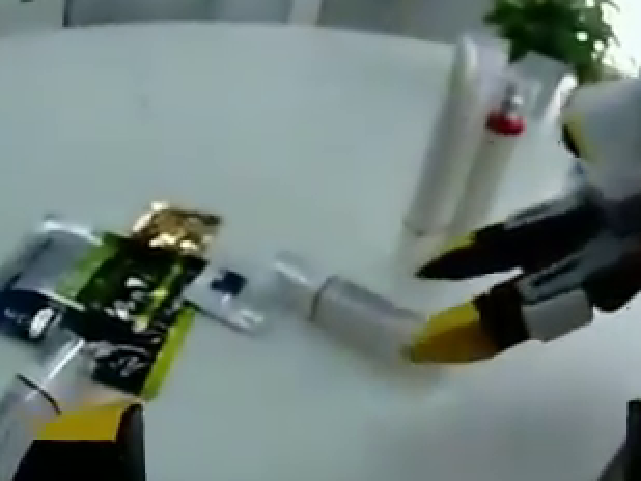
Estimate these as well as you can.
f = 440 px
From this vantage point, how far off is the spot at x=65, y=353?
Approx. 8.8 in.
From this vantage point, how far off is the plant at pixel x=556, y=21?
Approx. 32.1 in.
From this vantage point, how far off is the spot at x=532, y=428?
Approx. 9.3 in.
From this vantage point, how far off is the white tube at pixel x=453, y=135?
Approx. 11.2 in.
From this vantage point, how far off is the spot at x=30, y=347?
Approx. 8.6 in.
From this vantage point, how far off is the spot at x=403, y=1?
Approx. 108.9 in.
